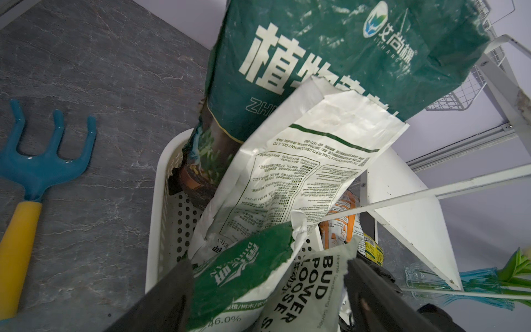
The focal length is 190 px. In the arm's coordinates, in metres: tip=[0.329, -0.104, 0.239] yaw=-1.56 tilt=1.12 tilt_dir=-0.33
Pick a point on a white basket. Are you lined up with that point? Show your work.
White basket: pixel (161, 201)
Where the gripper would land if it went straight down: (174, 278)
Offset right in the picture ≈ -0.047 m
Offset up in the picture ≈ 0.067 m
Picture right, in the arm's axes = (cos(yaw), sin(yaw)) = (cos(-1.56), sin(-1.56)) = (0.011, -1.000)
Picture up, in the arm's axes = (-sin(yaw), cos(yaw)) = (1.000, 0.011)
Move = offset right × picture right + offset up × picture up = -0.047 × (0.011, -1.000) + 0.067 × (1.000, 0.011) = (0.066, 0.048) m
Target = tip + move = (0.329, -0.104) + (0.066, 0.048) = (0.395, -0.056) m
Distance to move = √(0.066² + 0.048²) = 0.082 m
Lined up (within 0.02 m)? 0.082 ≥ 0.02, so no
